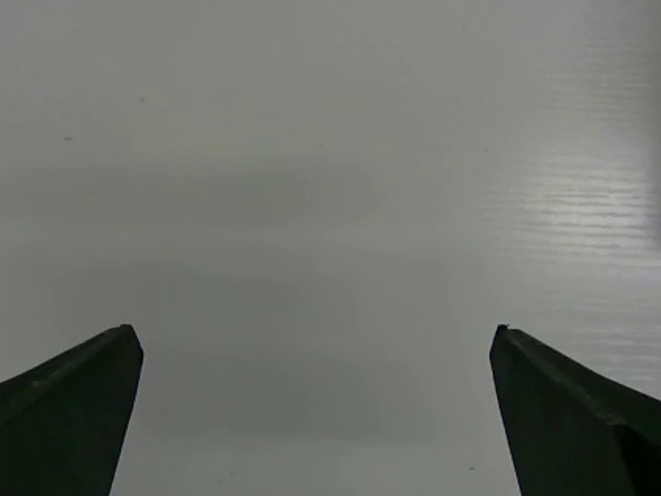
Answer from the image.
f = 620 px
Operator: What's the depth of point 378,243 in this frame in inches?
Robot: 10.8 in
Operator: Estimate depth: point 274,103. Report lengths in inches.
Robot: 11.0 in
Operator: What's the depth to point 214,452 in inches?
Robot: 11.5 in
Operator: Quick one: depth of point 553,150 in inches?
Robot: 10.2 in
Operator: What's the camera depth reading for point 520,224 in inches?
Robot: 10.3 in
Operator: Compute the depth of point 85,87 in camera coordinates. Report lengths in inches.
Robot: 11.6 in
